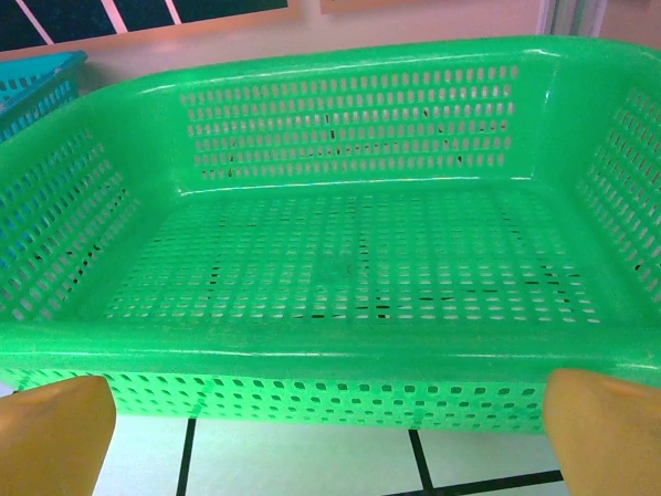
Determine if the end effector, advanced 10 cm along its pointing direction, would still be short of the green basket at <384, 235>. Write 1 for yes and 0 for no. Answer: 1
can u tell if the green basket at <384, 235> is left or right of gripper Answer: right
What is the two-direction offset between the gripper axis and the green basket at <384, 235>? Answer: right by 4.3 cm and down by 5.8 cm
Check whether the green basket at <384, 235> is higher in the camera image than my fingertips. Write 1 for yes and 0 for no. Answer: 1
